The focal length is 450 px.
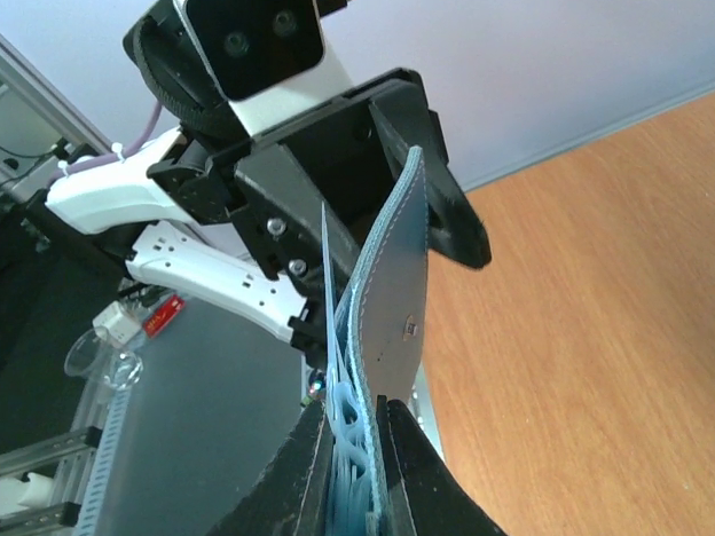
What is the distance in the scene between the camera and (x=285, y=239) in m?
0.180

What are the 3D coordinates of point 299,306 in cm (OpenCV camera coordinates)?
(-6.2, 4.1, 48.4)

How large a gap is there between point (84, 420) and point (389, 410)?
2.861 ft

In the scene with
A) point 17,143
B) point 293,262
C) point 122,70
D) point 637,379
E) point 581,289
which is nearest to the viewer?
point 293,262

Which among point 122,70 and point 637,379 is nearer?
point 637,379

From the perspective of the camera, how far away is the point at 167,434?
67.1cm

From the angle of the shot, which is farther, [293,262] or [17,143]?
[17,143]

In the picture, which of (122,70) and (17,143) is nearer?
(122,70)

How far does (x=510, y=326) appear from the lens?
54.3 cm

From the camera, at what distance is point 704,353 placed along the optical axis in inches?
17.21

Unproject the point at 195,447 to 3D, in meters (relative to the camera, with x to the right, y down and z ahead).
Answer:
(-0.230, 0.254, 0.636)

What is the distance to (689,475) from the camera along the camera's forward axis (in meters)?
0.389

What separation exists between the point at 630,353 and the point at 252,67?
47.2 cm

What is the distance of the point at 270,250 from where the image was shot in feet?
0.673

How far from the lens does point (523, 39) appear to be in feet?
2.000

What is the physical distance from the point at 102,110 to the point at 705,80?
2.932 ft

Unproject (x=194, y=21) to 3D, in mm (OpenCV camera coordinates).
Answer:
(-52, -79, 141)

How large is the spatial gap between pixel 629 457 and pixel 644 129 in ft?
1.500

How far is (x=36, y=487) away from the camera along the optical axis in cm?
71.3

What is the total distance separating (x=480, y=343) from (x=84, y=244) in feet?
1.478

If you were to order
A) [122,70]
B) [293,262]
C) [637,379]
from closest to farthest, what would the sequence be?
[293,262] < [637,379] < [122,70]

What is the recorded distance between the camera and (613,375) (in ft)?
1.514

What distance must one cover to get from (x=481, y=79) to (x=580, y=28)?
0.463 ft
